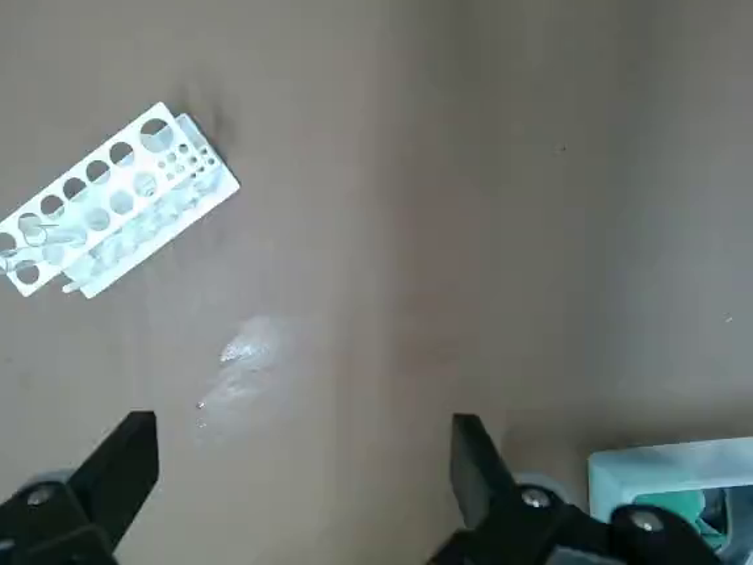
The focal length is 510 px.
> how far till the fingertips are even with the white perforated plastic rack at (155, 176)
About 32.7 centimetres, forward only.
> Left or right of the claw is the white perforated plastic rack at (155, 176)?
Left.
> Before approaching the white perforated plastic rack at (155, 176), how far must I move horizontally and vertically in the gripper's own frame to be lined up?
Move 16.4 centimetres left and 8.4 centimetres up.
